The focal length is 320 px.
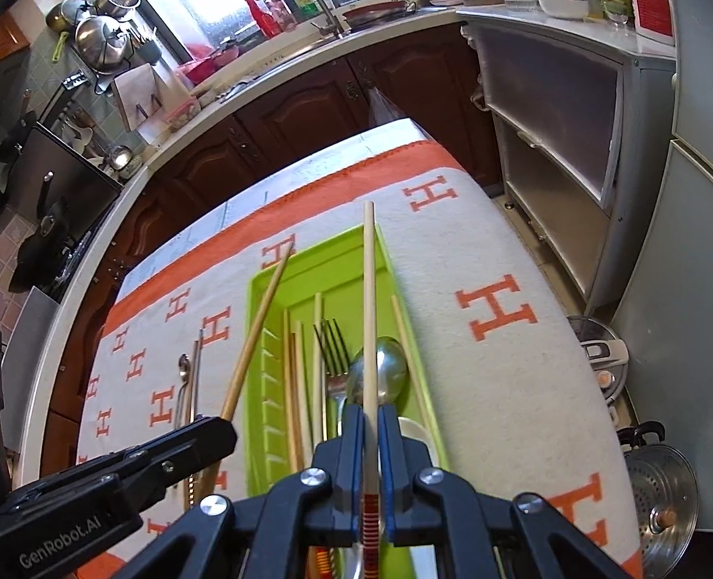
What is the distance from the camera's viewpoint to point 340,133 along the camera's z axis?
927mm

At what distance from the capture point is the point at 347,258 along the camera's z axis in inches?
10.36

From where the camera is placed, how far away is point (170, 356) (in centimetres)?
33.8

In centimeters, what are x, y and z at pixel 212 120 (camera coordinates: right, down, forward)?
(-43.8, -53.0, 81.6)

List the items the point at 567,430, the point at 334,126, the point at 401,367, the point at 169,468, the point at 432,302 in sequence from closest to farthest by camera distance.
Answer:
the point at 169,468
the point at 567,430
the point at 401,367
the point at 432,302
the point at 334,126

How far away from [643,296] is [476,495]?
25.68 inches

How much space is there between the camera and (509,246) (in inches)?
9.39

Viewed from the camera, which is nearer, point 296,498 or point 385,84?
point 296,498

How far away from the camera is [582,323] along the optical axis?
2.180ft

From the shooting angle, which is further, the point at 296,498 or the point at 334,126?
the point at 334,126

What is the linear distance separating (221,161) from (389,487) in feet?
3.52

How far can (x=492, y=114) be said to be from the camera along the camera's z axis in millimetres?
853

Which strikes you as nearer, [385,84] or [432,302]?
[432,302]

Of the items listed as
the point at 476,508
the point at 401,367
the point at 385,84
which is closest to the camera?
the point at 476,508

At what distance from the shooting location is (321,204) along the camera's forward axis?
0.37 metres

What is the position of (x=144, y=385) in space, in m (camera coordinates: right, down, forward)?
(-0.272, 0.112, 0.333)

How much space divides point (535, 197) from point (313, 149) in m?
0.70

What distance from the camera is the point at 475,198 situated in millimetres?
285

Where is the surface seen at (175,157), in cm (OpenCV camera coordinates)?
(-59.1, -45.1, 87.6)

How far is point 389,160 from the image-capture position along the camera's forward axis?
0.38 m

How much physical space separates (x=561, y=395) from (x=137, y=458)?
0.731 ft

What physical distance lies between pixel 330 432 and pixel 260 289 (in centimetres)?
13.3

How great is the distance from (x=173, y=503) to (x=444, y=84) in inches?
44.21
